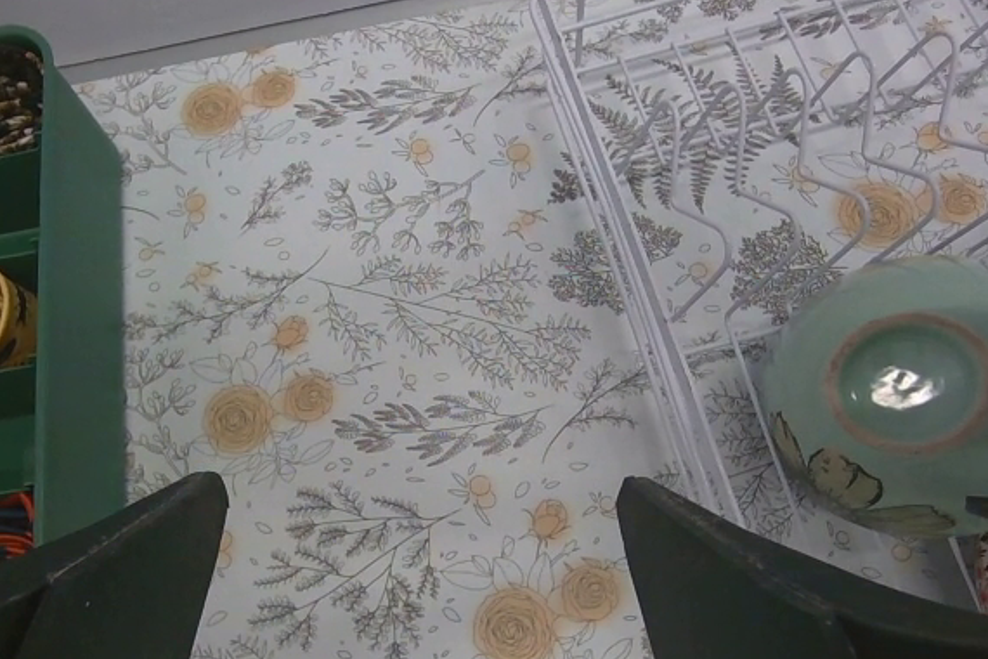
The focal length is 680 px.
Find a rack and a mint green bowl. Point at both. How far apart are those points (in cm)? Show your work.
Rack: pixel (673, 118), depth ≈ 38.2 cm
Mint green bowl: pixel (877, 377), depth ≈ 25.0 cm
Gap in the image plane ≈ 15.5 cm
Depth gap = 38.2 - 25.0 = 13.2 cm
Straight-line distance = √(gap in the image plane² + depth gap²) = √(15.5² + 13.2²) = 20.4 cm
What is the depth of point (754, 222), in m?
0.365
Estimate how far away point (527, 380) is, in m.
0.358
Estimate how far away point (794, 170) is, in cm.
36.9
